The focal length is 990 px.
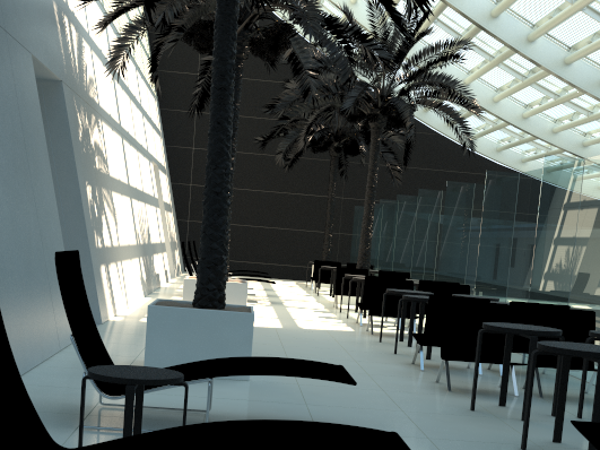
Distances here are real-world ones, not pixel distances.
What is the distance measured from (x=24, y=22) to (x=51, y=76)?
1.74 meters

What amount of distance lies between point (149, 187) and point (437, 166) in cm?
1302

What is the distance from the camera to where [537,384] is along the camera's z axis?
10.7 meters

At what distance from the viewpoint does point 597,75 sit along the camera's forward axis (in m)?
22.3

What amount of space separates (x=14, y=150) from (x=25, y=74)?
1.57 meters

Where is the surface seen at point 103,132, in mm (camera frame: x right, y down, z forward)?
(-3357, -1538, 17202)

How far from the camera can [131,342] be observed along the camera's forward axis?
11.7 metres

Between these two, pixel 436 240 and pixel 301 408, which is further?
pixel 436 240

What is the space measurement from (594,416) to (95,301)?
8.43 metres

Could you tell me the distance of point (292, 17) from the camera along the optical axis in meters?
15.5

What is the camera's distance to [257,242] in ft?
113

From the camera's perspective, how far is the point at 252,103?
34.5m

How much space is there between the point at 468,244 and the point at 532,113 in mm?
10603

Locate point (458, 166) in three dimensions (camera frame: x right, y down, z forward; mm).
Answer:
(5509, -1972, 34888)

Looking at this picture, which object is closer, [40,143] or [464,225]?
[40,143]

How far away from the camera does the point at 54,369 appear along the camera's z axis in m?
8.99

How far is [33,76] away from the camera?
11437 mm

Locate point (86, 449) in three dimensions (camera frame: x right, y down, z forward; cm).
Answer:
(-103, 108, 466)

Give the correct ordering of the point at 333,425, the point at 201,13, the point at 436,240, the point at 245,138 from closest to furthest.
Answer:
1. the point at 333,425
2. the point at 201,13
3. the point at 436,240
4. the point at 245,138

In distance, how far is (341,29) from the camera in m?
15.1

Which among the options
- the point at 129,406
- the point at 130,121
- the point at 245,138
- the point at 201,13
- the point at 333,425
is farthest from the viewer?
the point at 245,138

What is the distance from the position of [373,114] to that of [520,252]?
28.6 ft

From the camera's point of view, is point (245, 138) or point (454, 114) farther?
point (245, 138)
